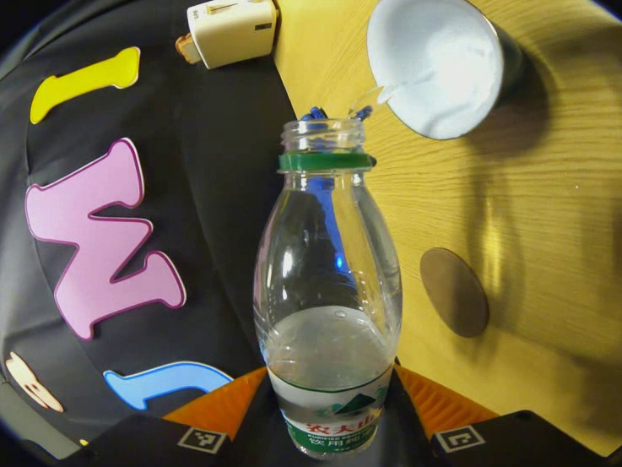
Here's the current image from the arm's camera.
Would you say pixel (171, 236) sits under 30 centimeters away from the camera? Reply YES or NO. NO
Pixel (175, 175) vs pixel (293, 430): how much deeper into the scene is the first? Around 31.7 centimeters, I think.
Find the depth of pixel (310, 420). Looks like 9.6 centimeters.
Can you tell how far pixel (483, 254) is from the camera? I'd say 15.8 centimeters.
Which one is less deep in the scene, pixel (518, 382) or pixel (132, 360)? Pixel (518, 382) sits closer.
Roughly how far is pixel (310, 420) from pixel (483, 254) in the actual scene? Roughly 15.8 centimeters.
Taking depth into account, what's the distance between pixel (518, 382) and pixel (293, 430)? Estimated: 17.8 centimeters.
